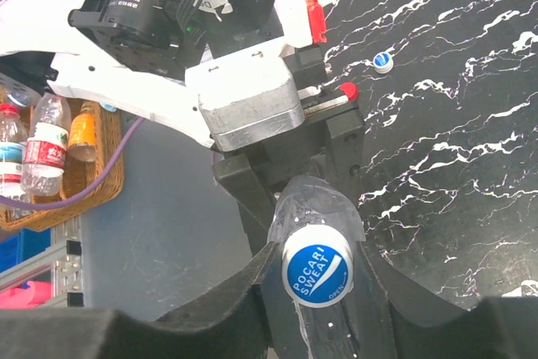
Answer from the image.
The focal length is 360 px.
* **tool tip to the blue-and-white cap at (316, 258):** 1.1 cm
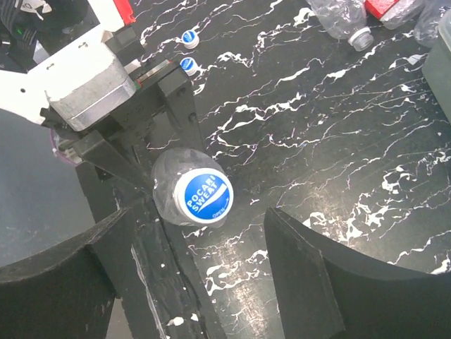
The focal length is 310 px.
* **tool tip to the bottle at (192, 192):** 1.3 cm
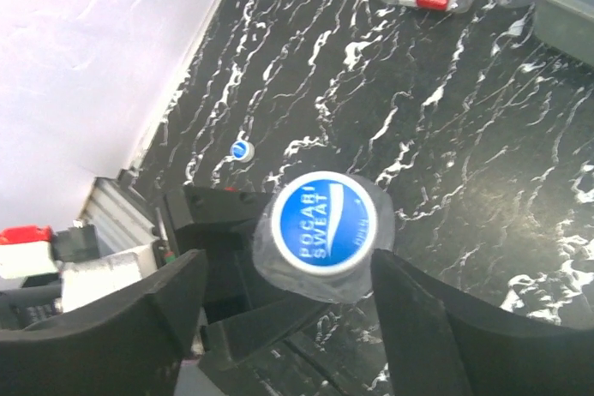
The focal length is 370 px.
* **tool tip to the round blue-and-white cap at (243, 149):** 41.8 cm
